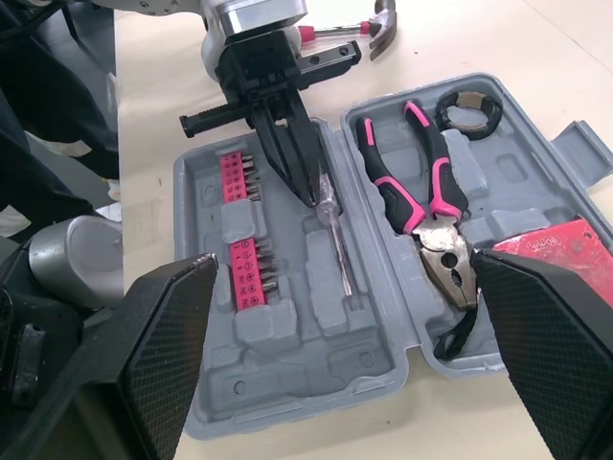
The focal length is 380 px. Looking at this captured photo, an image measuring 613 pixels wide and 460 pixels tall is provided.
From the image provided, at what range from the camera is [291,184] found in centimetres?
23.8

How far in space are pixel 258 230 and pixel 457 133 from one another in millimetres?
151

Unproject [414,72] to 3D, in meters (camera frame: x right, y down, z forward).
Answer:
(0.088, -0.138, 0.329)

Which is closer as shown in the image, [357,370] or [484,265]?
[484,265]

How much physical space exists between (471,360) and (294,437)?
9.9 centimetres

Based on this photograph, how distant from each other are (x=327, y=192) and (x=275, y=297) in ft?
0.249

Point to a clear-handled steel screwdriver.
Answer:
(340,250)

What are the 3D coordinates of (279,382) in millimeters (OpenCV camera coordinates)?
(-18, 82, 203)

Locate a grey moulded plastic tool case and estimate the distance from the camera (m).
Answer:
(286,402), 0.187 m

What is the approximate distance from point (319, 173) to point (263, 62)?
0.245 ft

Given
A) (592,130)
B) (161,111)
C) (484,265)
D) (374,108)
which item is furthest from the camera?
(161,111)

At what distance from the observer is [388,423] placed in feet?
0.635

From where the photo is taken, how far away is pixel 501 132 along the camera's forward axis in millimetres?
264

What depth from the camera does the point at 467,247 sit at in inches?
8.70

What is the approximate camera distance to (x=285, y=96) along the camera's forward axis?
24.1 centimetres

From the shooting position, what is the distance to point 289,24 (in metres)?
0.197

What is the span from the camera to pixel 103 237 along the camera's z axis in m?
0.373

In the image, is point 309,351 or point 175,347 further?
point 309,351

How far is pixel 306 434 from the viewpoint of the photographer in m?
0.196
